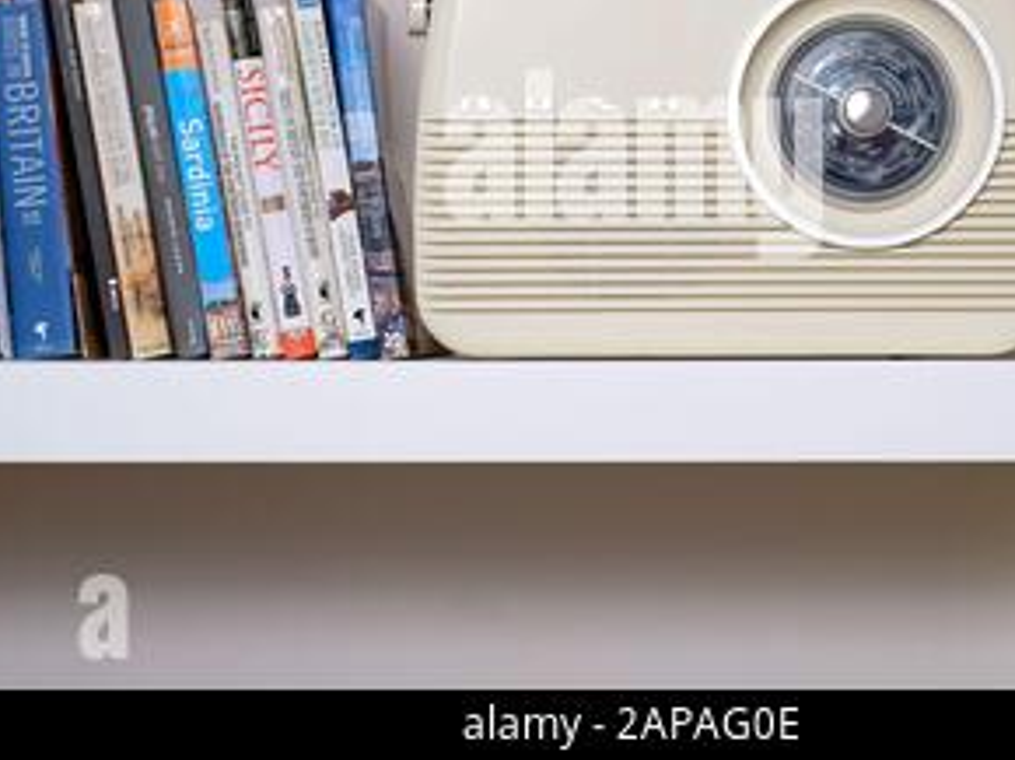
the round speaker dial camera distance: 1.32 m
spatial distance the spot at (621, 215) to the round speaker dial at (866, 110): 0.14 m
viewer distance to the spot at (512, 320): 1.30 m
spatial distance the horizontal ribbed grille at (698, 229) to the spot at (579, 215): 0.06 m
